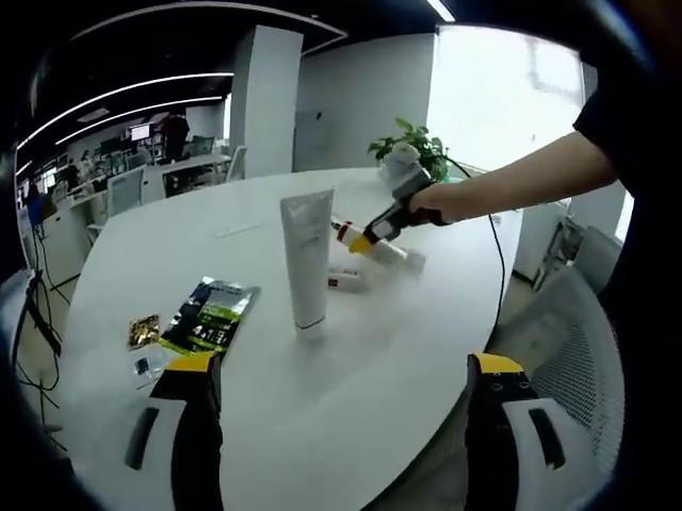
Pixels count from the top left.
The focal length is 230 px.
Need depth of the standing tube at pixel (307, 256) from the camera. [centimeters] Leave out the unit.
21.4

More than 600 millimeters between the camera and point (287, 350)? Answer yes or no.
no

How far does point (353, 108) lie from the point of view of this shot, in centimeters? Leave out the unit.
271.3

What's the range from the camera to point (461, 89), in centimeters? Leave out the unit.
170.8

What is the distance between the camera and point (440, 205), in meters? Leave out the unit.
0.300

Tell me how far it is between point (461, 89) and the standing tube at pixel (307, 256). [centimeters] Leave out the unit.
267.3

